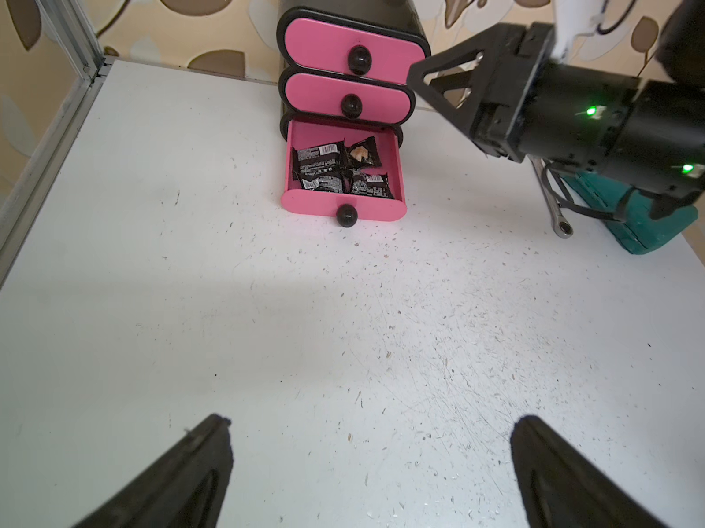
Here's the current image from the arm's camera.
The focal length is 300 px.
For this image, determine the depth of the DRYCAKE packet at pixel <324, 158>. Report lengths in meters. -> about 0.434 m
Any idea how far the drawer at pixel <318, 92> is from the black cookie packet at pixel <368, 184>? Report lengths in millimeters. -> about 134 mm
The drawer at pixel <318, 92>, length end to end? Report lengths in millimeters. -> about 193 mm
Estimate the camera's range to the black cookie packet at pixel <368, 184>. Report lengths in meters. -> about 0.443 m
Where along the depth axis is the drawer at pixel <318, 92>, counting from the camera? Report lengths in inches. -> about 16.0 in
